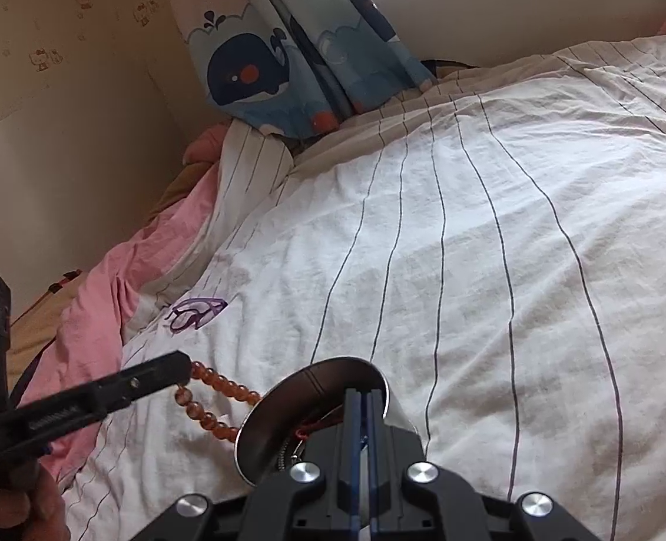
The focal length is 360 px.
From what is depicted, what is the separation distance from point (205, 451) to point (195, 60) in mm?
967

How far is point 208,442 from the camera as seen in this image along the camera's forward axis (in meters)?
0.245

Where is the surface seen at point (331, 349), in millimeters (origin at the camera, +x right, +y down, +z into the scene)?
(-2, 64, 292)

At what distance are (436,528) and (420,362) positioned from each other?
17.9 cm

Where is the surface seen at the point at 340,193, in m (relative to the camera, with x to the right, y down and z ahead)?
(0.012, -0.131, 0.613)

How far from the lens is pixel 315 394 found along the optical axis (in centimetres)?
22.8

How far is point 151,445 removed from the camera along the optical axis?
27.9 centimetres

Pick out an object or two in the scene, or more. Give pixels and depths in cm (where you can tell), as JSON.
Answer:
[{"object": "bracelet", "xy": [218, 400]}, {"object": "tilted bowl", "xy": [267, 425], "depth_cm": 21.3}]

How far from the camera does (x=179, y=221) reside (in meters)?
0.619

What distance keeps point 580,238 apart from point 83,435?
56.2 centimetres

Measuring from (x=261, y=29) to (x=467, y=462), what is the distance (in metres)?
1.026

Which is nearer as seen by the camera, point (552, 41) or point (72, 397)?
point (72, 397)

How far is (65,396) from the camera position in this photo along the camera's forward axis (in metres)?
0.110

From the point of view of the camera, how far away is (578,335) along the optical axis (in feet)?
0.542

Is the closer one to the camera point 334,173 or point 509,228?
point 509,228

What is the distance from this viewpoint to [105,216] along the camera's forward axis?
0.897 m

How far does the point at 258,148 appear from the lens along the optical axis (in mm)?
804

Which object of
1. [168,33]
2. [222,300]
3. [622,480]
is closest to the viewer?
[622,480]
